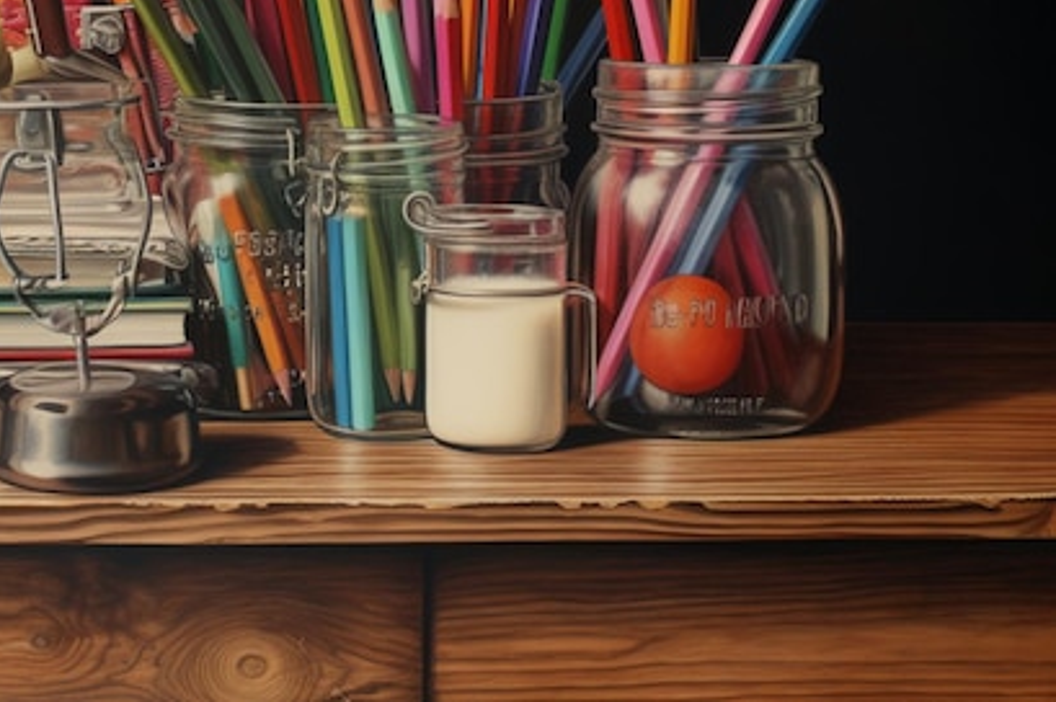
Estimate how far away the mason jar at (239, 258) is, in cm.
134.2
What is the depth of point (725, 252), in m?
1.32
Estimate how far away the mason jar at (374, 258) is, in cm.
131.3
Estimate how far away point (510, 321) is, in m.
1.29
